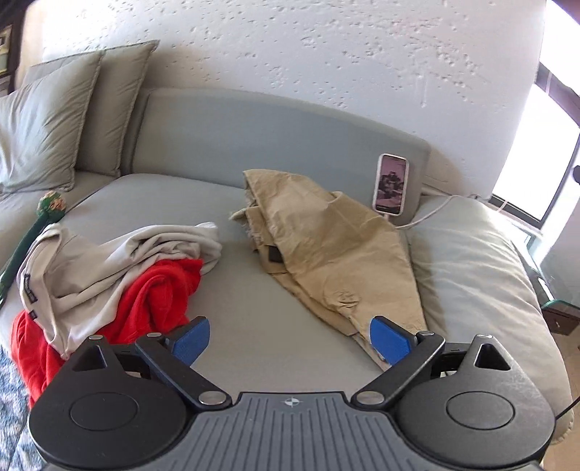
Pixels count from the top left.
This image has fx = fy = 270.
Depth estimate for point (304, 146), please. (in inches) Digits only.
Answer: 27
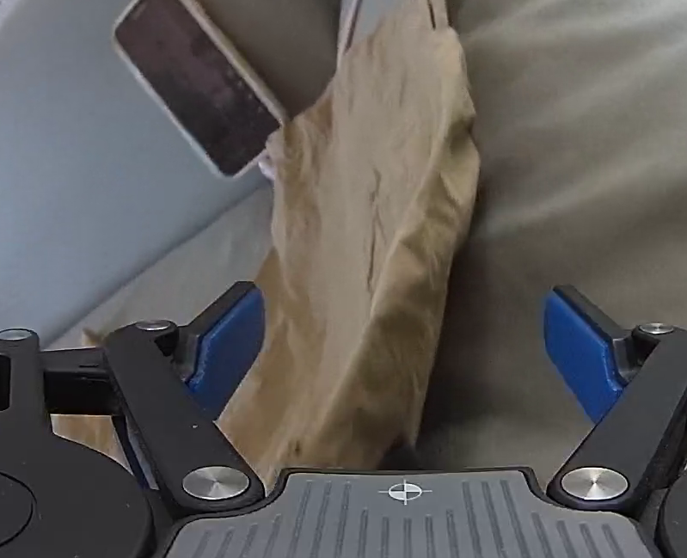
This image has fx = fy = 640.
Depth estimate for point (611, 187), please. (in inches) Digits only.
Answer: 7
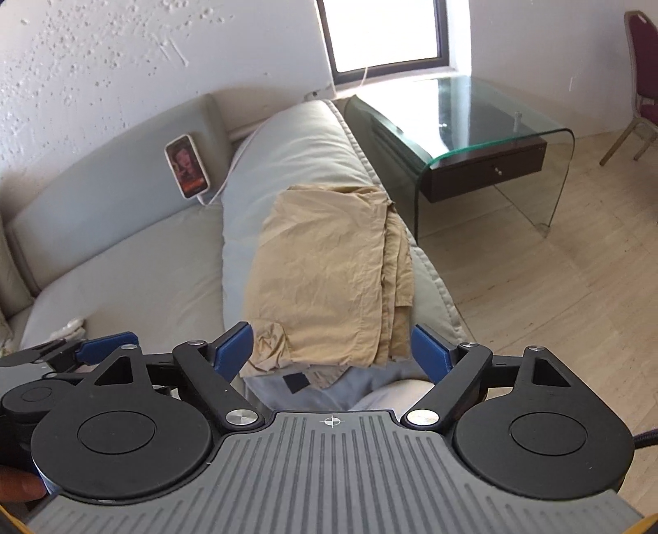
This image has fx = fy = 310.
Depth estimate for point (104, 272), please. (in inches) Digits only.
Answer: 26
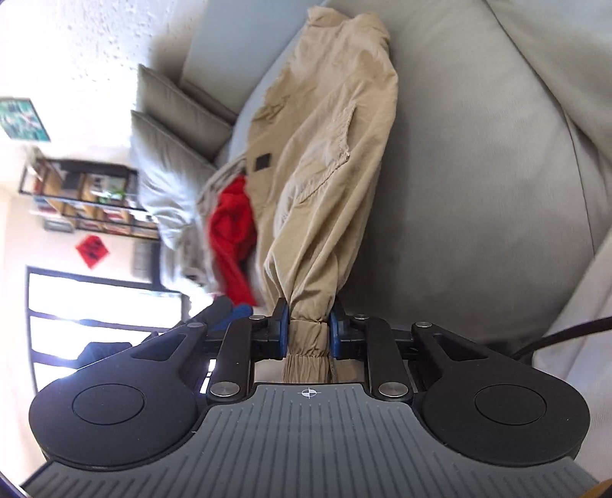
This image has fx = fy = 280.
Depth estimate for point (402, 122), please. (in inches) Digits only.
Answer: 9
